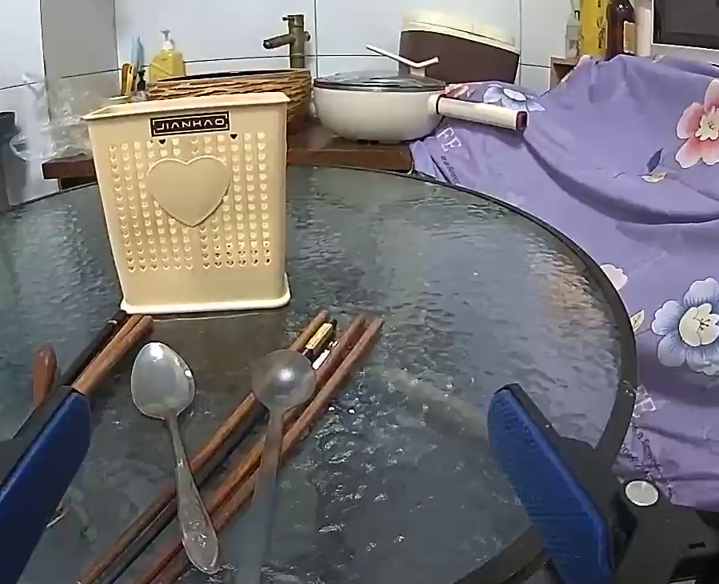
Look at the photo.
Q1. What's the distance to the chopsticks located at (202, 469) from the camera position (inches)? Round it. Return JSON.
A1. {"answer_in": 9}

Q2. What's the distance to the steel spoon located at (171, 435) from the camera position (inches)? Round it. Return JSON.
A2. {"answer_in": 9}

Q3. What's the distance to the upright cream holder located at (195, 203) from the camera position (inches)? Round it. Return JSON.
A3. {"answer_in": 13}

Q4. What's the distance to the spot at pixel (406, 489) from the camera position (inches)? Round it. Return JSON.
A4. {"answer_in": 9}

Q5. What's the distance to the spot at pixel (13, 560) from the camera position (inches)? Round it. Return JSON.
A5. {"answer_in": 2}

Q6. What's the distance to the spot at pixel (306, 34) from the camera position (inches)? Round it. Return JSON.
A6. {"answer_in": 46}

